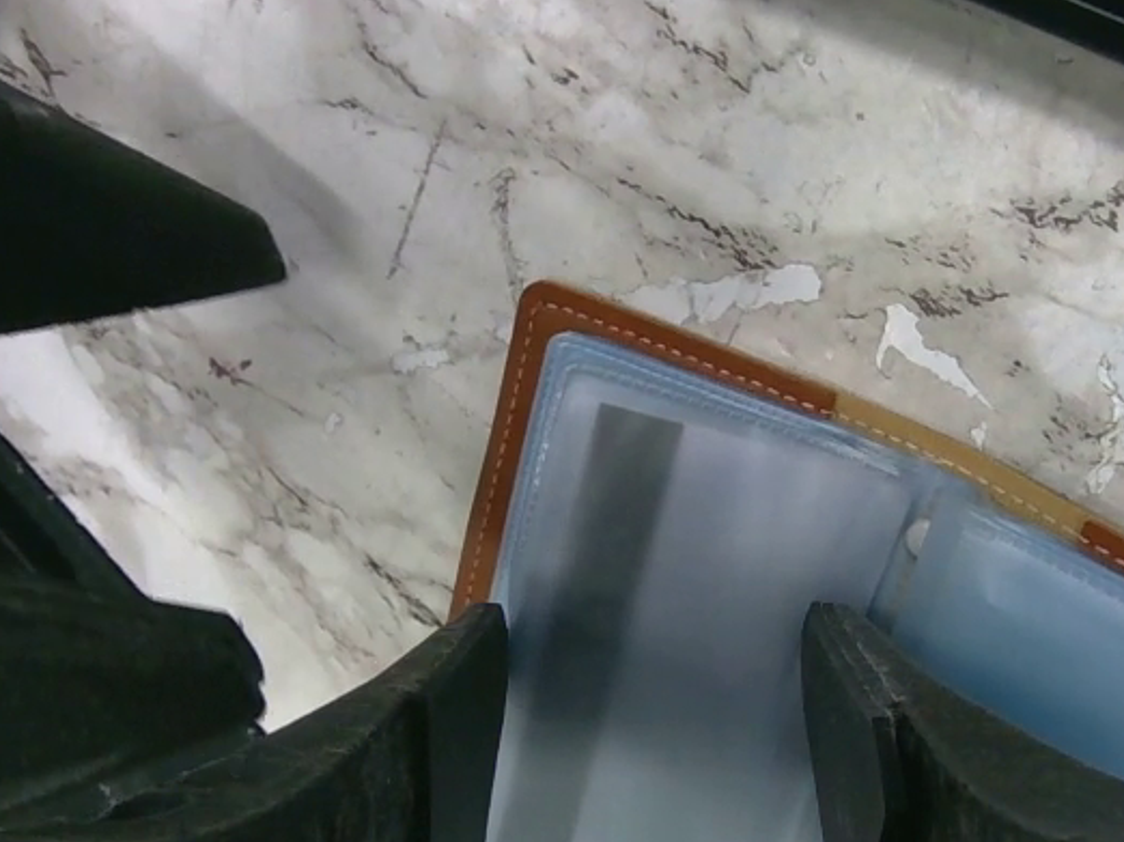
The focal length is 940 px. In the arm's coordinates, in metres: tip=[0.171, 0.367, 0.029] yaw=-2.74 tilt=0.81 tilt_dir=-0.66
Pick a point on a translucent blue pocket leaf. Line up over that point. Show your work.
Translucent blue pocket leaf: at (687, 608)
Where the gripper would land: (659, 620)
Error right in the picture ≈ 0.005 m
Error up in the picture ≈ 0.003 m
Picture right, in the arm's axes = (cos(yaw), sin(yaw)) = (cos(-2.74), sin(-2.74)) = (-0.920, -0.391)
Picture up, in the arm's axes = (-sin(yaw), cos(yaw)) = (0.391, -0.920)
Move = error right · picture right + error up · picture up = 0.005 · (-0.920, -0.391) + 0.003 · (0.391, -0.920) = (-0.003, -0.005) m
Goal = tip + move = (0.171, 0.367) + (-0.003, -0.005) = (0.168, 0.362) m
Distance to move = √((-0.003)² + (-0.005)²) = 0.006 m
Lined up already (within 0.02 m)? 0.006 < 0.02, so yes
